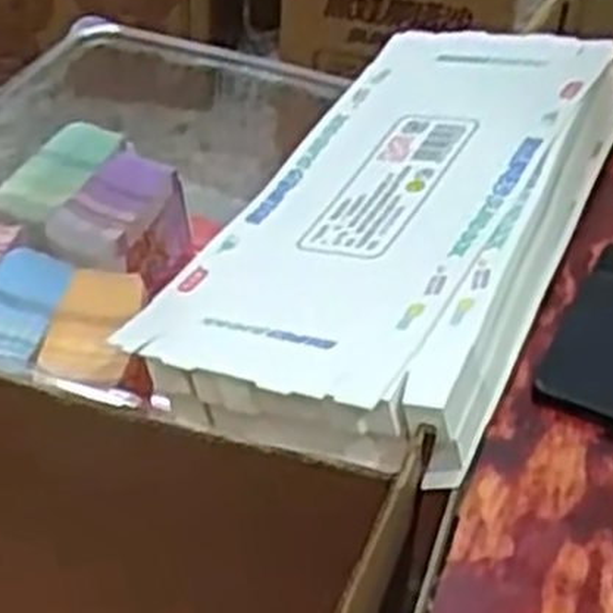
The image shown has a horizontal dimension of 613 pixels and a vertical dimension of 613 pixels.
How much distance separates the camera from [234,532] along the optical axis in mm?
716

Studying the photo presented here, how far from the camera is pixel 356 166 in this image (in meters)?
0.835

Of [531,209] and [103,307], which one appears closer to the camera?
[531,209]

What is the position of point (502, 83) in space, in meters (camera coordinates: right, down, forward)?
(0.143, -0.163, 0.873)

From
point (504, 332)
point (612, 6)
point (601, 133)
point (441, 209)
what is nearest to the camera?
point (504, 332)

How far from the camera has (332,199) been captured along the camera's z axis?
0.804 m

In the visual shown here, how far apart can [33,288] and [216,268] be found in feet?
0.530

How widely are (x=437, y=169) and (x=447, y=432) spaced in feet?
0.811

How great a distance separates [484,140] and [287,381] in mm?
269

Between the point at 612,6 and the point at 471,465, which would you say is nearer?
the point at 471,465

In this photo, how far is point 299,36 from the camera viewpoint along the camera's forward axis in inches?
66.88

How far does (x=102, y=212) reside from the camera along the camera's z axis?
92.8cm

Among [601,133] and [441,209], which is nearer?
[441,209]

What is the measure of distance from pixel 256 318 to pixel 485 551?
0.202 m

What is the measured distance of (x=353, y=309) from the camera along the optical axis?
69.9 cm

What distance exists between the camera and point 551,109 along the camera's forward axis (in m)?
0.829

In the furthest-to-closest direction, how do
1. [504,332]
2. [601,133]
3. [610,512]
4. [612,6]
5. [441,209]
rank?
[612,6]
[601,133]
[441,209]
[504,332]
[610,512]

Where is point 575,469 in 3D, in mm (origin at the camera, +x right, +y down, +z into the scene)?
(151, 92, 654)

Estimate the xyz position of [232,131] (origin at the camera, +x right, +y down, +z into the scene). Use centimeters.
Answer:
(-11.7, -27.6, 188.1)

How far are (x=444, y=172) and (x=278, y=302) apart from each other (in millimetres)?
170

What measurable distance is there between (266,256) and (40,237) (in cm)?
22.2

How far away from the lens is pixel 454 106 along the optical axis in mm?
856

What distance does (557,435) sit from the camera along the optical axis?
0.672 meters
